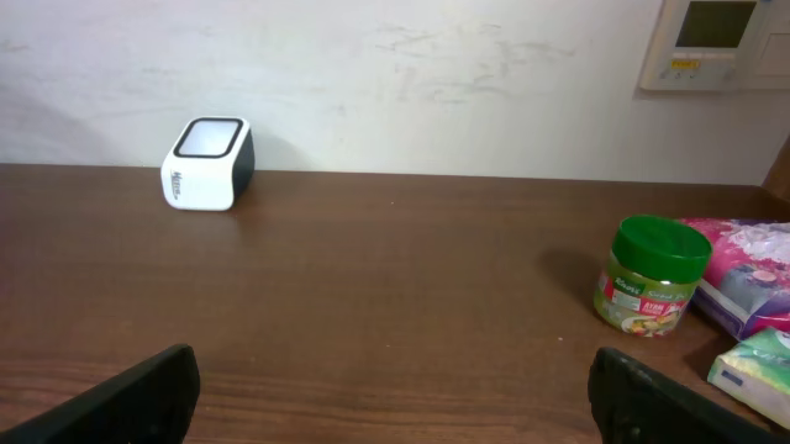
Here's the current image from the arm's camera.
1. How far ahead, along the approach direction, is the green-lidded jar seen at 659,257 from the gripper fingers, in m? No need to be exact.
0.19 m
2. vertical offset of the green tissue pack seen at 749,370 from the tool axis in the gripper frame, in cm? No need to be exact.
13 cm down
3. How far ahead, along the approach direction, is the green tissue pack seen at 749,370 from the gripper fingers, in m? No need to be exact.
0.13 m
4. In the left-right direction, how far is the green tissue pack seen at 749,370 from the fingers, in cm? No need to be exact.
24 cm to the right
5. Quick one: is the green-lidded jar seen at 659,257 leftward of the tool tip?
no
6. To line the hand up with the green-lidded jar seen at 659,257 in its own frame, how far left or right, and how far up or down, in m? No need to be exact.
0.20 m to the right, 0.08 m down
